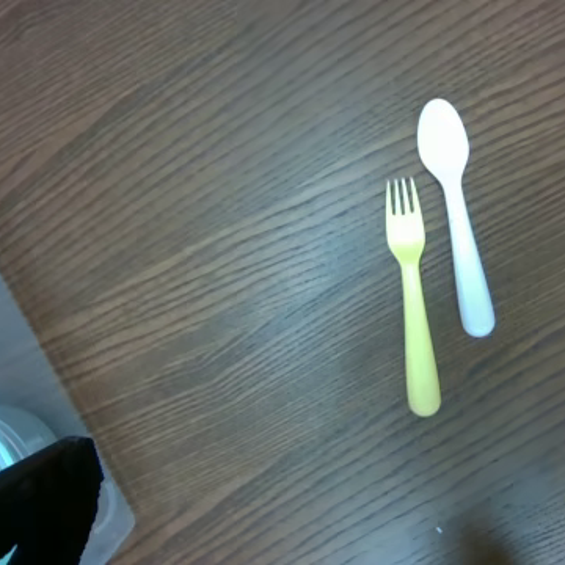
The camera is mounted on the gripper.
Question: Once the photo is flipped left to right, which side of the frame holds the white handle, left or right?
Answer: left

Question: Which border of the image, left or right, is farther from the white handle?
Answer: left

